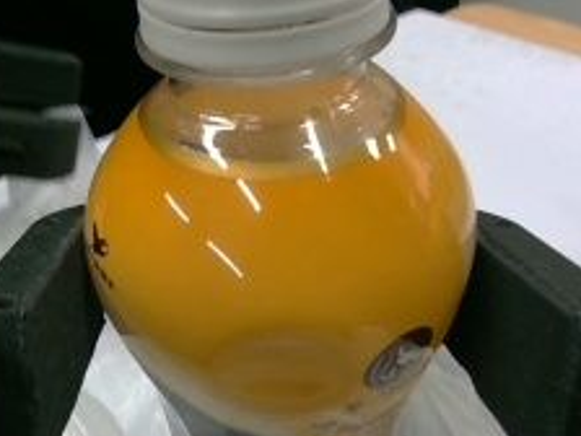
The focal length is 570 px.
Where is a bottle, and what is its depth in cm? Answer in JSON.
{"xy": [284, 247], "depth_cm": 6.7}
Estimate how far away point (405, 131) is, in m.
0.075
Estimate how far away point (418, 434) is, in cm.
19.7
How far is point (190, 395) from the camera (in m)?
0.078
